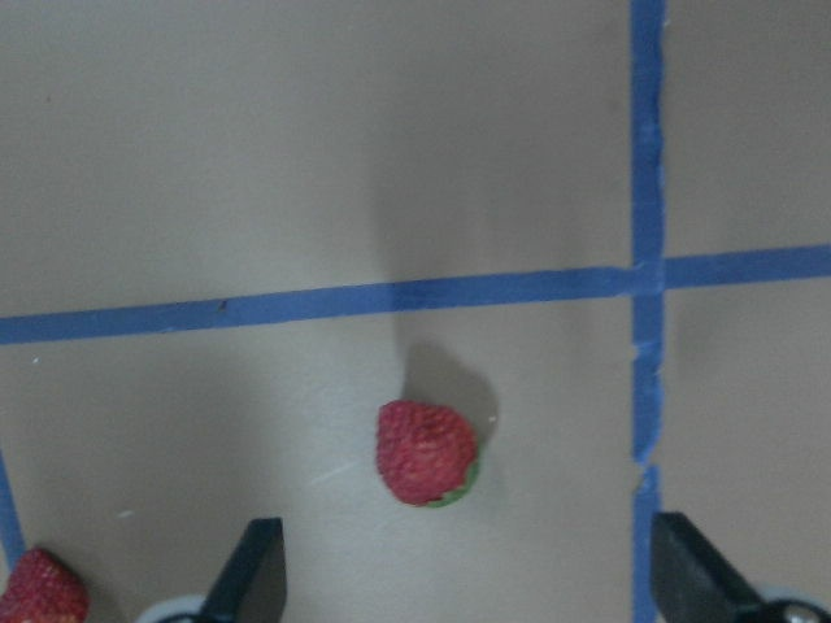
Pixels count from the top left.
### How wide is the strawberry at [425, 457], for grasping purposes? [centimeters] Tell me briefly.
Looks like 3.1 centimetres.

